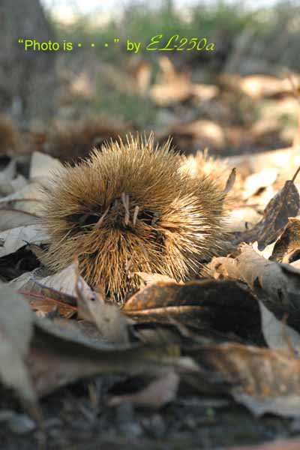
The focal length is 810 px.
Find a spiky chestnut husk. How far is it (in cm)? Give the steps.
Position in the image: (131, 215)
Edges: (43, 221), (223, 211)
Size in the image = √((223 - 43)² + (221 - 211)²) = 180 px
Actual size ≈ 9.3 cm
Depth = focal length · actual size / size in the image = 810 · 9.3 / 180 = 41.9 cm
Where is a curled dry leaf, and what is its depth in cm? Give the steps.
Position in the image: (92, 359)
Edges: (29, 356), (197, 367)
Size in the image = √((197 - 29)² + (367 - 356)²) = 168 px
Actual size ≈ 6.9 cm
Depth = focal length · actual size / size in the image = 810 · 6.9 / 168 = 33.3 cm
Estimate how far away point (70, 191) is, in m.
0.42
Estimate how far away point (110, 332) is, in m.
0.35
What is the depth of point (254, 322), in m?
0.37
